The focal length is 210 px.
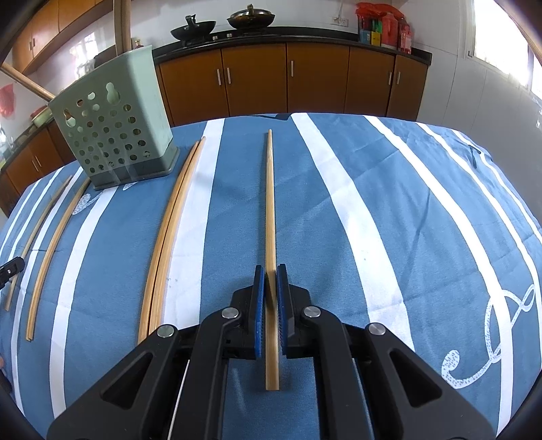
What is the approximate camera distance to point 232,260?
0.140 m

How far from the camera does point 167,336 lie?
62 mm

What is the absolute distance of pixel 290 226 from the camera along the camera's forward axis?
157 mm

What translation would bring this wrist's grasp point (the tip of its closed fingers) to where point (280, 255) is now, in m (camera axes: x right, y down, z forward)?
(0.005, -0.012, 0.011)

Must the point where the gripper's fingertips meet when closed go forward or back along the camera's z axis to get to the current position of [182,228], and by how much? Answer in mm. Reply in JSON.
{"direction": "forward", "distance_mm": 30}

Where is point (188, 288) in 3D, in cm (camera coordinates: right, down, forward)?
(-5.4, 4.6, 12.6)

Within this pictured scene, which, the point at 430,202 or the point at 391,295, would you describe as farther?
the point at 430,202

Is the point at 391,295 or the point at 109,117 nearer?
the point at 391,295

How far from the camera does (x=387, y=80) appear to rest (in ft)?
3.559

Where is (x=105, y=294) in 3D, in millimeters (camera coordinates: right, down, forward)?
(-131, 59, 118)

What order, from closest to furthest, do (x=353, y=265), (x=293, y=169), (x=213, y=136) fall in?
1. (x=353, y=265)
2. (x=293, y=169)
3. (x=213, y=136)

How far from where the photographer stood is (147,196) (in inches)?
7.45

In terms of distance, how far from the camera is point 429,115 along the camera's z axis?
46.35 inches

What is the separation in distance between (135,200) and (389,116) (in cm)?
176.2

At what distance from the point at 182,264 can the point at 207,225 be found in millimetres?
38

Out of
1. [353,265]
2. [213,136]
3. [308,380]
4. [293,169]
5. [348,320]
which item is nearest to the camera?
[308,380]

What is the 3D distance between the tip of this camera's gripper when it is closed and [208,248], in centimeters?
5.2

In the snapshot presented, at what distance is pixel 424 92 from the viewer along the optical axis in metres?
1.123

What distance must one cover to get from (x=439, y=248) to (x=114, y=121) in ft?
1.062

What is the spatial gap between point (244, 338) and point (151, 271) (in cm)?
9.6

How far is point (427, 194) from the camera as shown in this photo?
178 millimetres

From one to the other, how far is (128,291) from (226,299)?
0.078 meters

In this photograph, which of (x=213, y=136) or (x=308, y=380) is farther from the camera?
(x=213, y=136)

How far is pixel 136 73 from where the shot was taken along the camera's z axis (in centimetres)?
12.1

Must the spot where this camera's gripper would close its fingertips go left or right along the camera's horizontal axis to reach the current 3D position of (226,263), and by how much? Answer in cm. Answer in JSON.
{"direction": "left", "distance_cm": 3.1}

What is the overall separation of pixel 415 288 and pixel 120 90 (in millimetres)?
289

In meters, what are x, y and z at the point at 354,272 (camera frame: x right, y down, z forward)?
(0.055, 0.035, 0.128)
